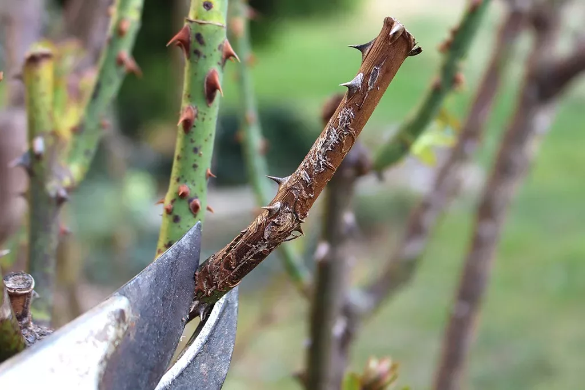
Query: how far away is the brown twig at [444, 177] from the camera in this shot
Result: 19.6 inches.
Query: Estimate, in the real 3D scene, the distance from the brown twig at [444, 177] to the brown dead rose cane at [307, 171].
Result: 10.0 inches.
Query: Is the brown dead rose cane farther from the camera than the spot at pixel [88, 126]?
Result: No.
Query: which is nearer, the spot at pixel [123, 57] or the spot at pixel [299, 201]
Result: The spot at pixel [299, 201].
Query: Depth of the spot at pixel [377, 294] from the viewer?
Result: 17.5 inches.
